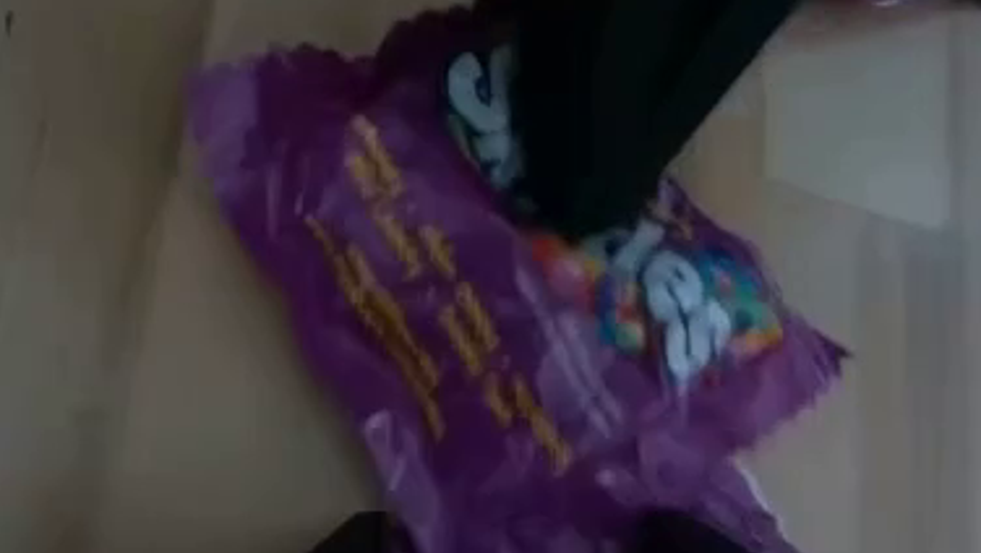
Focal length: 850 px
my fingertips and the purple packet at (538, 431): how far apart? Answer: 1.6 cm
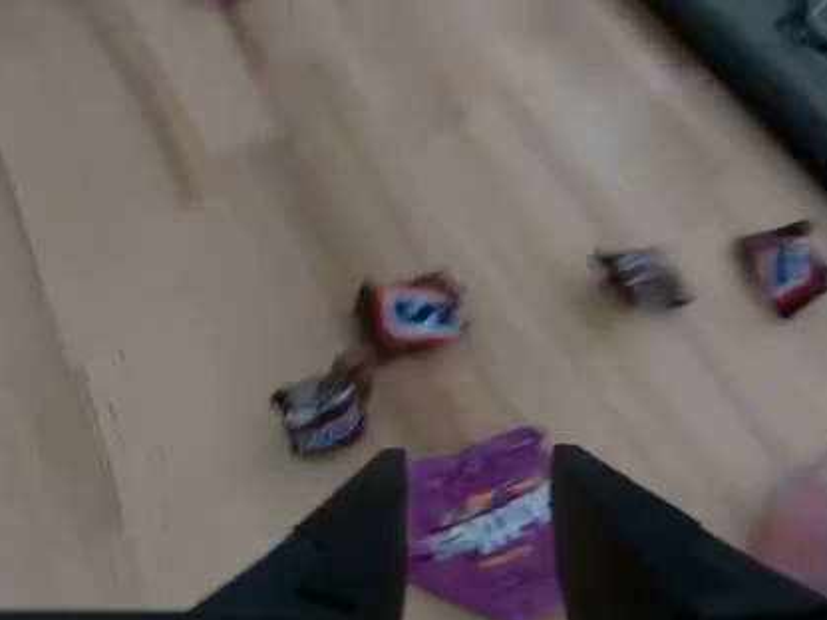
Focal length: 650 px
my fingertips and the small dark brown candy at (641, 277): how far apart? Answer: 21.2 cm
